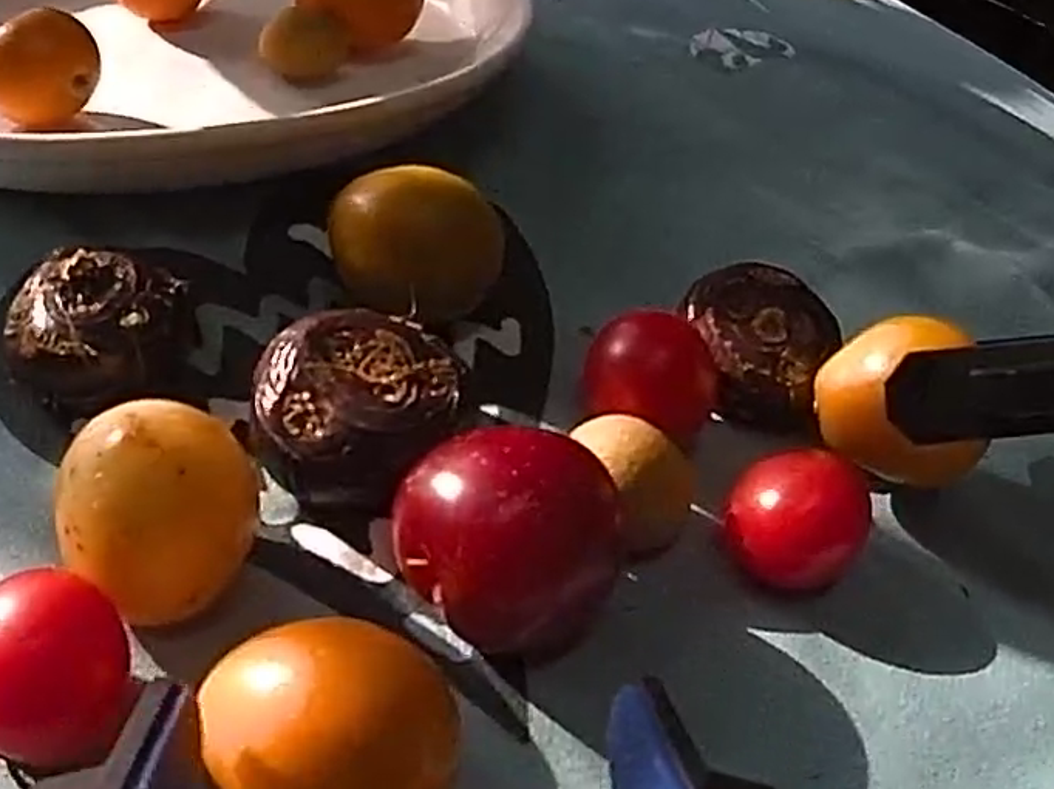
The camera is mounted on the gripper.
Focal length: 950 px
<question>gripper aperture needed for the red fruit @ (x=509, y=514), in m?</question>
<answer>0.038</answer>
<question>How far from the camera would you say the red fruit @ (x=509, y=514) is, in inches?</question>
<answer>5.9</answer>
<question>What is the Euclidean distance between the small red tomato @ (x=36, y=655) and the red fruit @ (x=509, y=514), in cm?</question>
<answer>7.7</answer>
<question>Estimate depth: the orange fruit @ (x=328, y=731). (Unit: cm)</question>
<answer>12.5</answer>
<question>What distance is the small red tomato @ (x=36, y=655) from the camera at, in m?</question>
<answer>0.136</answer>
